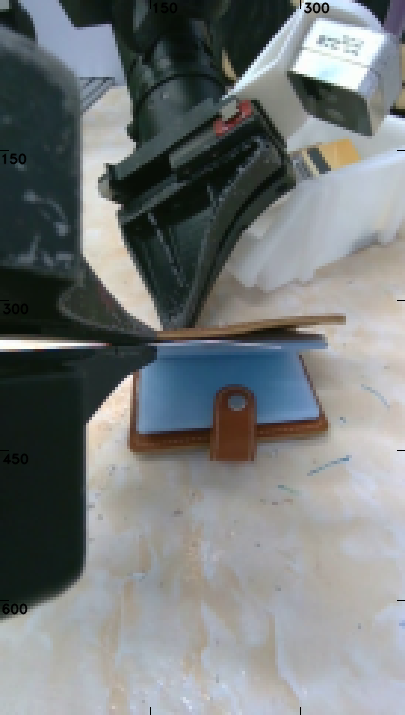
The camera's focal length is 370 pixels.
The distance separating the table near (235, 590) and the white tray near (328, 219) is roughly 223 mm.
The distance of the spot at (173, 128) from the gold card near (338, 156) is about 180 mm.
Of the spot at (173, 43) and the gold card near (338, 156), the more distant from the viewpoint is the gold card near (338, 156).
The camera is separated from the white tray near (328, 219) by 243 mm.
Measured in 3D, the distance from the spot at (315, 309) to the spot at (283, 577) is 172 mm.
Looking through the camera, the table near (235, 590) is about 151 mm away.
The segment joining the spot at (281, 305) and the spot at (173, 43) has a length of 169 mm.
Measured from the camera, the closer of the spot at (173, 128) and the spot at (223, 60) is the spot at (173, 128).
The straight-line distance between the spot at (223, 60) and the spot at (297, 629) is 752 mm.
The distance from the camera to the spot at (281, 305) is 264 mm.
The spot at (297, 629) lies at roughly 141 mm from the camera.
